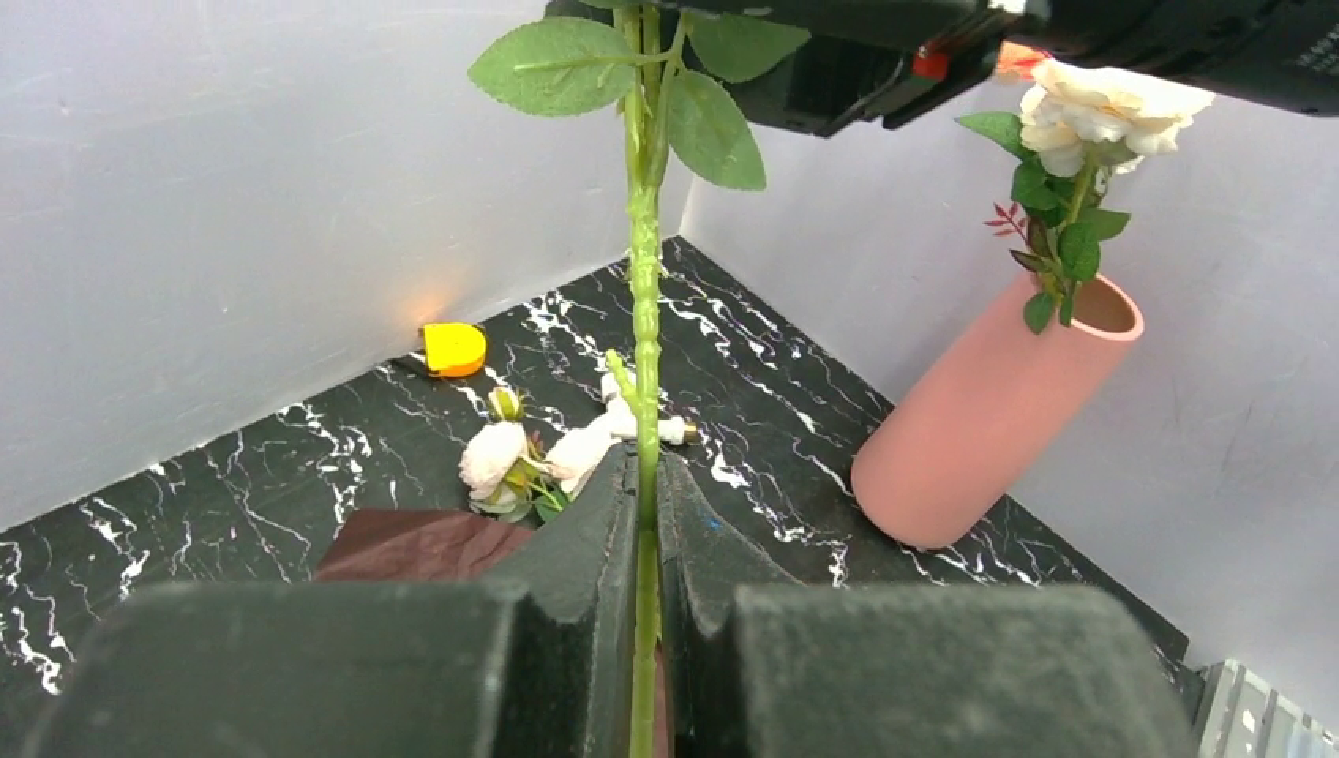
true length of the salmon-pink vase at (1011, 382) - 10.9 in
